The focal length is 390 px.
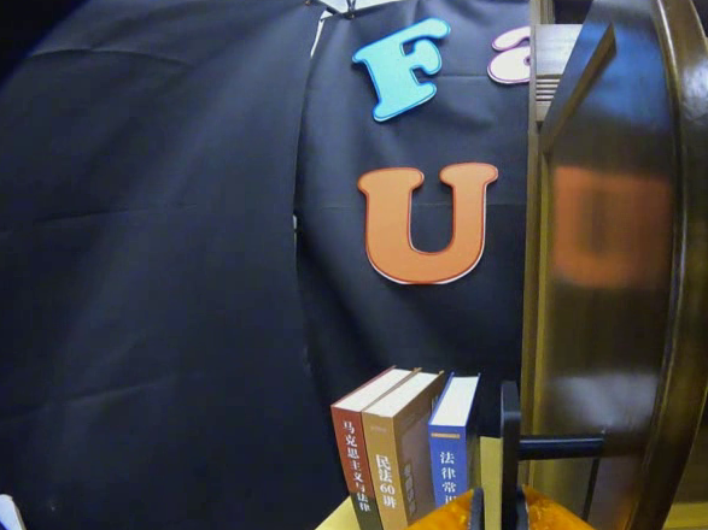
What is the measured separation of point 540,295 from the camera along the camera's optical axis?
1.063 feet

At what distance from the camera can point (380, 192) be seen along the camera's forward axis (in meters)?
0.828

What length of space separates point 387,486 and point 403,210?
60.5 cm

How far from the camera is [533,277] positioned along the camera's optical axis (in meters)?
0.338

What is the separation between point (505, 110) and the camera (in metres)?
0.702

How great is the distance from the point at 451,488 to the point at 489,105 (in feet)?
2.545

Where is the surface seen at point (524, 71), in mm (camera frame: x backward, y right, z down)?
(-685, 305, -490)

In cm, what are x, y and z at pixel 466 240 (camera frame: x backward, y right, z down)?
(-77.2, 22.8, -6.0)

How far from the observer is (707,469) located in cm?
31.5

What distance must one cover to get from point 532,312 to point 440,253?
467 millimetres

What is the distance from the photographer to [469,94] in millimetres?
731

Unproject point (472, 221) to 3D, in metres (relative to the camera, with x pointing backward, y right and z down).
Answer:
(-0.760, 0.235, -0.105)

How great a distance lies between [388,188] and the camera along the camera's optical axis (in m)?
0.819

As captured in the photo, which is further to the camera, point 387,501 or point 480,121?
point 480,121

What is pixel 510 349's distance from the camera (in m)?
0.761

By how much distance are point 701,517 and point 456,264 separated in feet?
2.274

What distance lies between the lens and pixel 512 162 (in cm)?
71.4

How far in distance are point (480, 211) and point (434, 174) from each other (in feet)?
0.446

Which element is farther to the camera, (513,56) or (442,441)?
(513,56)

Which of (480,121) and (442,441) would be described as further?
(480,121)

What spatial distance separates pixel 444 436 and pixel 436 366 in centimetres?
51.6
